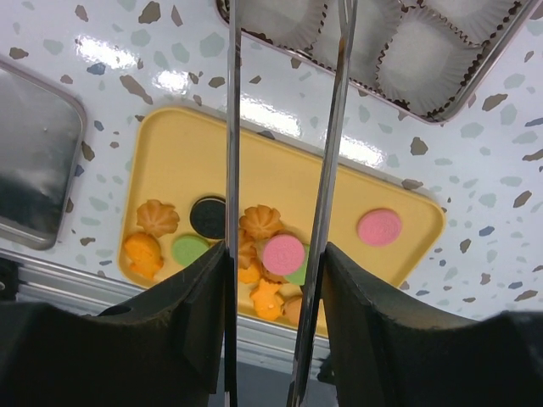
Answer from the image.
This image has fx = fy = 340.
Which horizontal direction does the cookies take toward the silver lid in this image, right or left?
left
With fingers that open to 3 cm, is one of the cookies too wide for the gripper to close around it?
yes
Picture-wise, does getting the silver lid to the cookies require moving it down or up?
down
